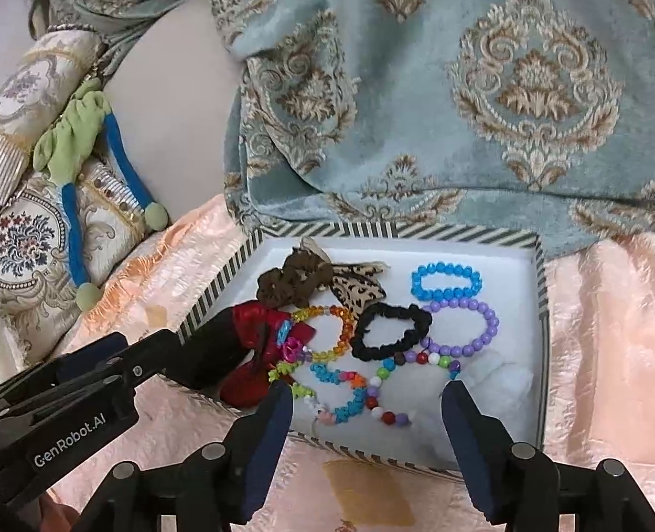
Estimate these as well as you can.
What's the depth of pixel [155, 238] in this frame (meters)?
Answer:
0.734 meters
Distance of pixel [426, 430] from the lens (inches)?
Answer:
6.6 inches
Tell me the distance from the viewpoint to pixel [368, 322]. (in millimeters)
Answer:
275 millimeters
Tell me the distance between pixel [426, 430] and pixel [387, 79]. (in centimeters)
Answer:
38.4 centimeters
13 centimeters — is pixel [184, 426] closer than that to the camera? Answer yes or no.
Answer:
no
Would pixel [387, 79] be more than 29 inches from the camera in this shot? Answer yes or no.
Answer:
no
